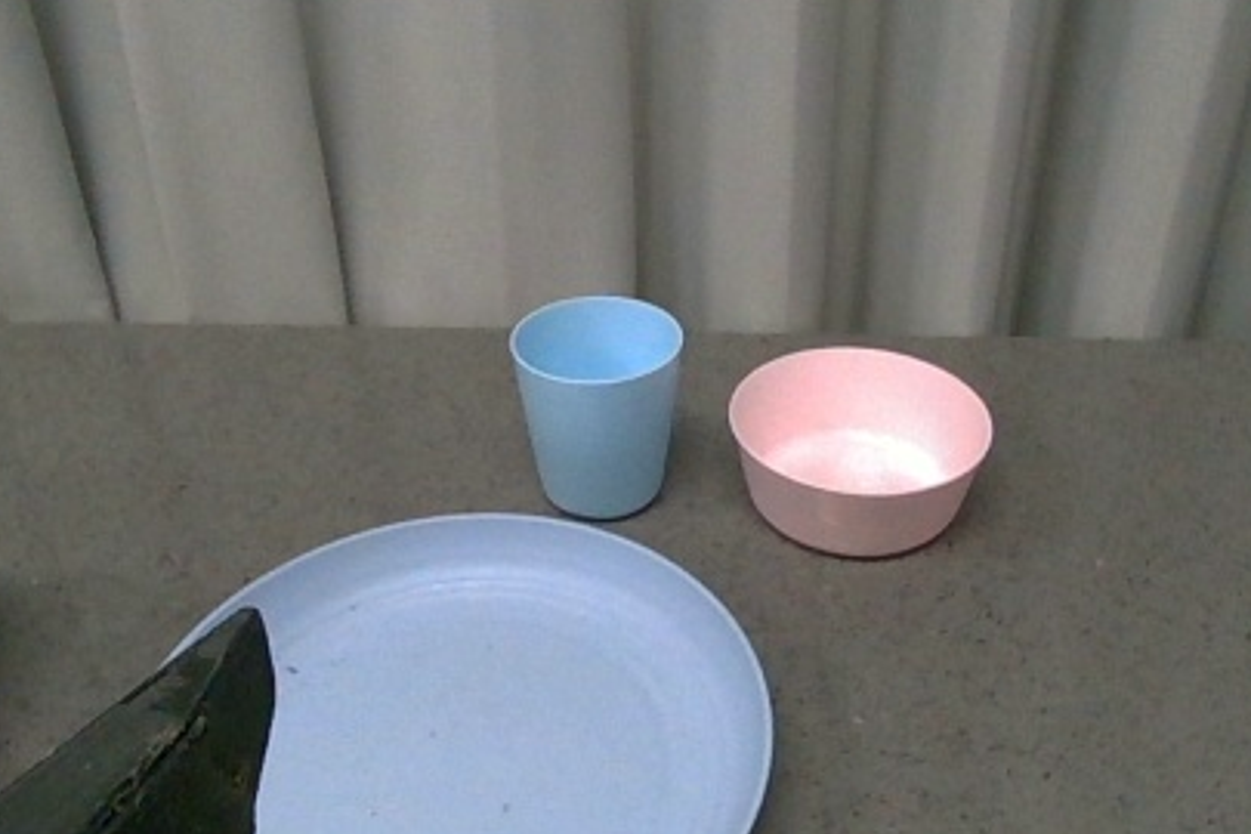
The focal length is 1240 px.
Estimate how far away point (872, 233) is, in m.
0.735
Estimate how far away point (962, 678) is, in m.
0.480
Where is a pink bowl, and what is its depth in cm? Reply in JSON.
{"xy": [860, 443], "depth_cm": 61.2}
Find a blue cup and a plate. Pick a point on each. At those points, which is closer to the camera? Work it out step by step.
Blue cup: at (594, 356), depth ≈ 58.7 cm
Plate: at (523, 733), depth ≈ 45.1 cm
Compare the depths: 45.1 < 58.7
Closer to the camera: plate
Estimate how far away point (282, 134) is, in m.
0.671
